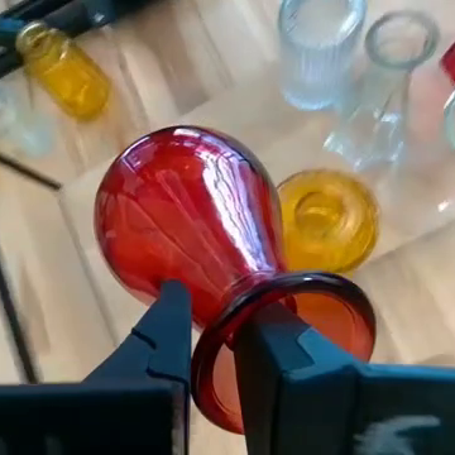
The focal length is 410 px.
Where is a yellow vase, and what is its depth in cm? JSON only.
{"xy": [68, 75], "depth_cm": 42.4}
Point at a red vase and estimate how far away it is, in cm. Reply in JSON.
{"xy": [187, 221], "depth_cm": 11.8}
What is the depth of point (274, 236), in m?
0.117
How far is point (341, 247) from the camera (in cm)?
24.3
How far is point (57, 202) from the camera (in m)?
0.468
